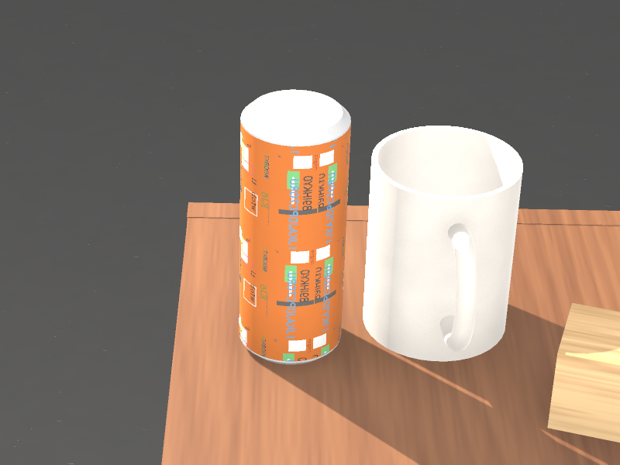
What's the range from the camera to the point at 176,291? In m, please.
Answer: 3.22 m.
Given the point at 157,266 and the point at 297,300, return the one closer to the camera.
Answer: The point at 297,300.
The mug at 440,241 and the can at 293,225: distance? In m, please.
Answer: 0.07 m.
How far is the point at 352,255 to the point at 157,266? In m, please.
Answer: 2.41 m.
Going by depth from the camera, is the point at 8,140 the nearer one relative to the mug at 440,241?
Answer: No.
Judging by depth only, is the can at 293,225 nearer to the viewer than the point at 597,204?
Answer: Yes.
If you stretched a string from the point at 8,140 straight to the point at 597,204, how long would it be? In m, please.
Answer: 1.35 m.
